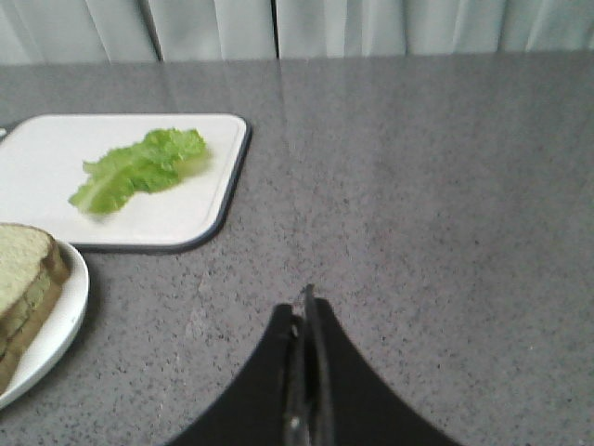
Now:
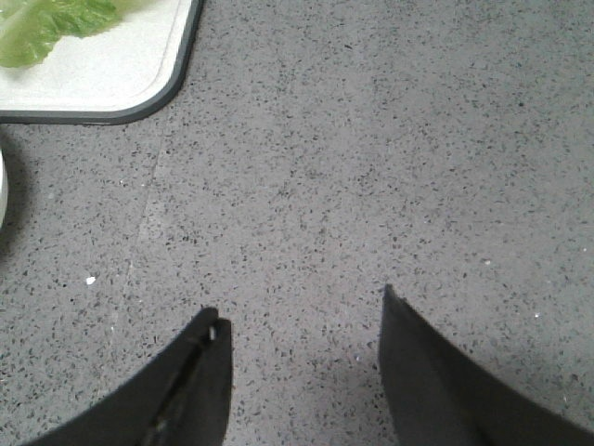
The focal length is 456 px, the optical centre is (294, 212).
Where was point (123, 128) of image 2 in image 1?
[177, 256]
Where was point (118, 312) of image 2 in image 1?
[166, 392]
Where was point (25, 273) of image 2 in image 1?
[95, 362]
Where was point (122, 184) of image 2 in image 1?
[174, 296]
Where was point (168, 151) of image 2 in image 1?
[210, 273]
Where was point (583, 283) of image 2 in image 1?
[531, 372]
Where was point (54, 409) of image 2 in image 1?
out of view
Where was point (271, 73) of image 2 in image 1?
[289, 219]
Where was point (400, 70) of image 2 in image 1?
[385, 217]
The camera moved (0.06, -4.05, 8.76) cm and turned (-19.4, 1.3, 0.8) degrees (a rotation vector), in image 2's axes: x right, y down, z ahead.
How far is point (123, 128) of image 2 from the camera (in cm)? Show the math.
Match in image 1: (177, 256)
Lens distortion: small
Corrected for the turn = (177, 256) rotated by (19.4, -1.3, -0.8) degrees = (162, 101)
Shift in x = 162 − 123 = 39 px
Pixels from centre = 162 − 294 = -132 px
Depth = (focal length × move right − pixels from centre × move ahead) / shift = (456 × 0.06 − (-132) × 8.76) / 39 = (27.36 − (-1156.32)) / 39 = 1183.68 / 39 = 30.4 cm
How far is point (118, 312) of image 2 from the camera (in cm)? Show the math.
Match in image 1: (166, 392)
Lens distortion: small
Corrected for the turn = (166, 392) rotated by (19.4, -1.3, -0.8) degrees = (165, 231)
Shift in y = 231 − 312 = -81 px
Pixels from centre = 231 − 212 = 19 px
Depth = (focal length × move down − pixels from centre × move ahead) / shift = (456 × (-4.05) − 19 × 8.76) / (-81) = (-1846.8 − 166.44) / (-81) = -2013.24 / (-81) = 24.9 cm
